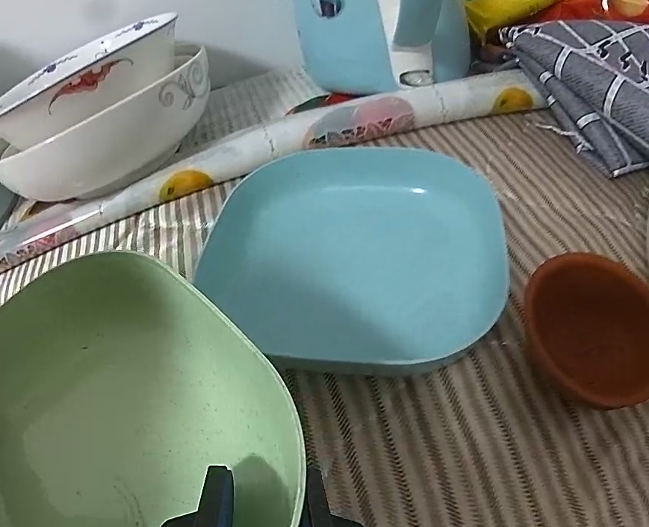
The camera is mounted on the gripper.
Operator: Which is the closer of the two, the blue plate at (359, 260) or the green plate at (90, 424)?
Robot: The green plate.
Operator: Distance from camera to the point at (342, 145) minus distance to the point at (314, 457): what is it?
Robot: Around 14.2 cm.
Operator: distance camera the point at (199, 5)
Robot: Around 39.4 cm.
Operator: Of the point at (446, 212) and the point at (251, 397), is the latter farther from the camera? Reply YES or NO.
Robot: NO.
